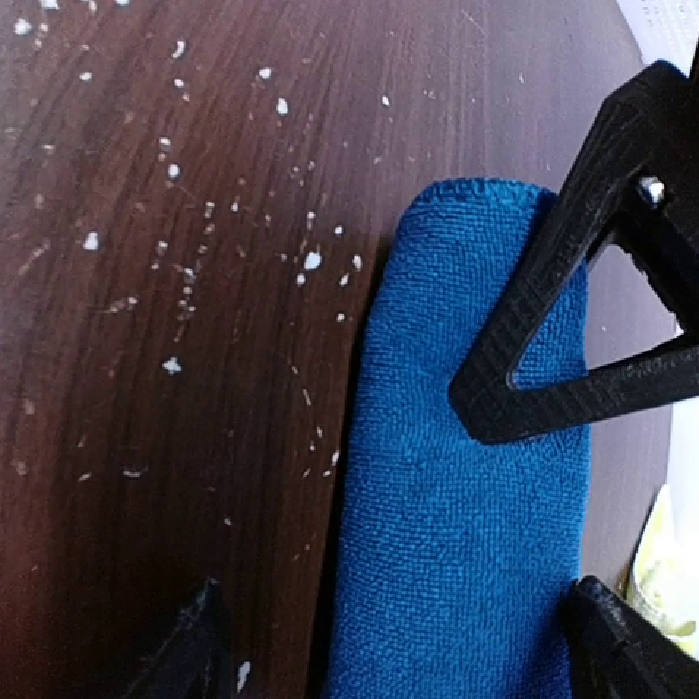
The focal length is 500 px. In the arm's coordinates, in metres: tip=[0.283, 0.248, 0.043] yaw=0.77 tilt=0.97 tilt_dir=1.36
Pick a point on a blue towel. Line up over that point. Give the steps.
Blue towel: pixel (464, 530)
Going straight down, the gripper lands at: (350, 592)
Offset right in the image ≈ 0.015 m
Offset up in the image ≈ 0.016 m
Image right, in the arm's axes = (cos(yaw), sin(yaw)) = (cos(0.77), sin(0.77)) = (0.718, 0.696)
Image up, in the arm's axes = (-sin(yaw), cos(yaw)) = (-0.696, 0.718)
Move = offset right × image right + offset up × image up = 0.015 × (0.718, 0.696) + 0.016 × (-0.696, 0.718) = (0.000, 0.022) m
Goal = tip + move = (0.283, 0.248) + (0.000, 0.022) = (0.283, 0.270) m
Length of the move = √(0.000² + 0.022²) = 0.022 m
Already lined up (within 0.02 m)? 0.022 ≥ 0.02, so no
